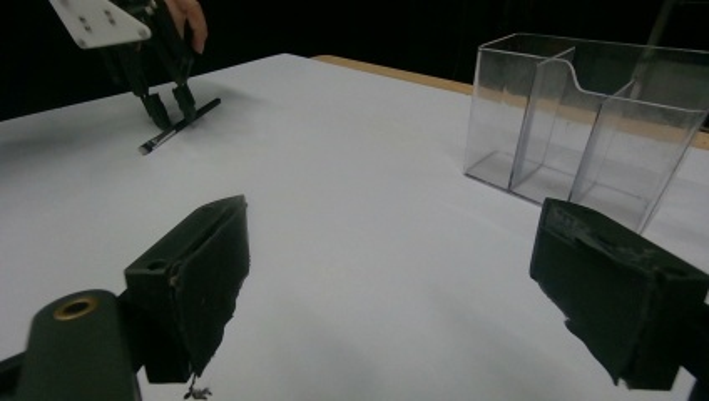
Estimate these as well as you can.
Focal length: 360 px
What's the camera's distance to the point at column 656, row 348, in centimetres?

6.4

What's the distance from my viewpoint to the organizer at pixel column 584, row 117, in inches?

8.5

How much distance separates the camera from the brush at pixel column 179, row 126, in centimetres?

41.4

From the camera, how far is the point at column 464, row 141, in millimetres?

356

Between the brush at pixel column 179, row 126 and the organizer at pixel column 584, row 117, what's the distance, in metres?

0.392

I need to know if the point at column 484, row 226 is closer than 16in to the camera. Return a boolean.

True

